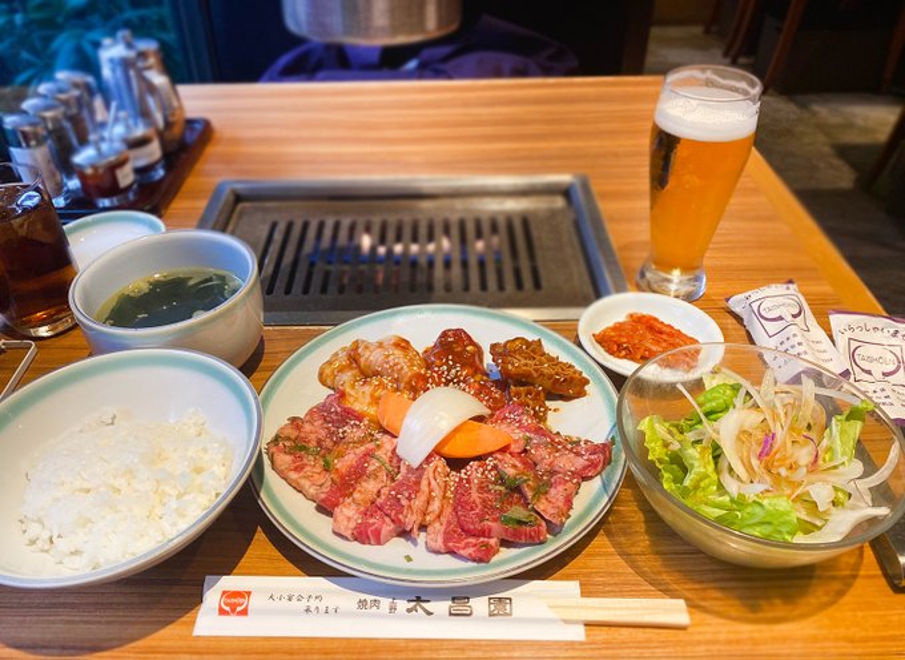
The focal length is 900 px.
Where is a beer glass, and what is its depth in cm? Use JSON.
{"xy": [694, 169], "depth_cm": 58.2}
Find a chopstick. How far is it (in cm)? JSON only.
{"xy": [622, 611], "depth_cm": 43.6}
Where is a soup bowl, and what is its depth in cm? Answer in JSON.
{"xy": [164, 257], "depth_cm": 58.0}
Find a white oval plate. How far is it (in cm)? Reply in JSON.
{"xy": [406, 550], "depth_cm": 45.2}
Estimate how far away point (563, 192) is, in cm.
78.5
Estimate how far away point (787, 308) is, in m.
0.580
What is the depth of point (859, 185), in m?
0.600
